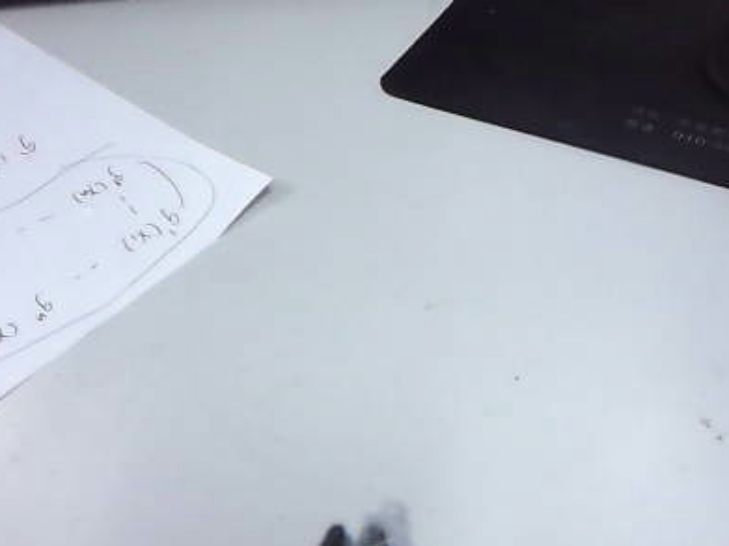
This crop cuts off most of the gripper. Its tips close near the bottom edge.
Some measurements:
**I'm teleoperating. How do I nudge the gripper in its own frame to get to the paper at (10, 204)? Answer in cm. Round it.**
left 14, down 7 and forward 18

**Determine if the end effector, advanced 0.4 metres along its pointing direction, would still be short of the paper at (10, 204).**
No.

